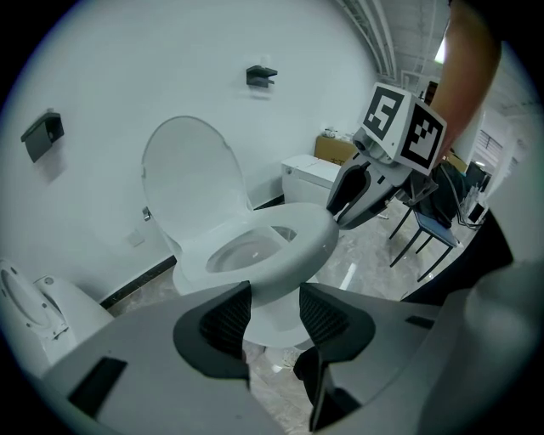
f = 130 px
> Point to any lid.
(188, 177)
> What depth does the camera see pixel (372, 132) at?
10 centimetres
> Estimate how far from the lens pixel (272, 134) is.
87 centimetres
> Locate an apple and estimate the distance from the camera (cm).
This image doesn't seem to have an apple in it.
